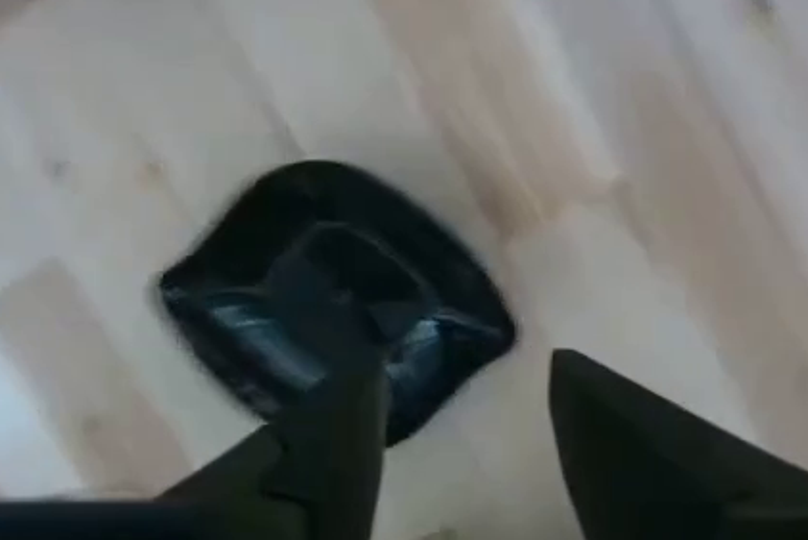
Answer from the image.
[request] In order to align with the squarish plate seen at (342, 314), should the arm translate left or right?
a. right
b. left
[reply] b
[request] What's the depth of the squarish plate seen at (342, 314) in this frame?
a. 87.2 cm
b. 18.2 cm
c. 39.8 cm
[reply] b
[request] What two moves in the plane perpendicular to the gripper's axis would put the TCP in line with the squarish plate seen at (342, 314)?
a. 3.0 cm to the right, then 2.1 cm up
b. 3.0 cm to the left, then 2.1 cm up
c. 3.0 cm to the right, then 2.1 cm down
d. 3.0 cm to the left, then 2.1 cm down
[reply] d
